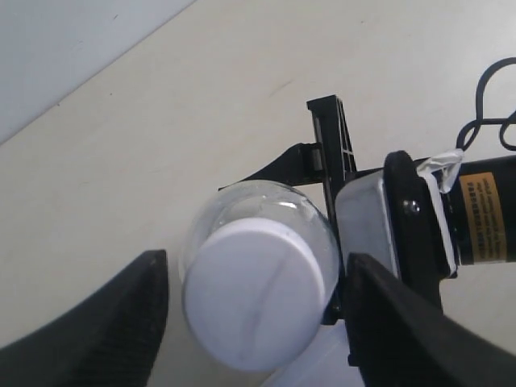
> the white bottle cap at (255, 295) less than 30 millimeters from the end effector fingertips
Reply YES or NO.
YES
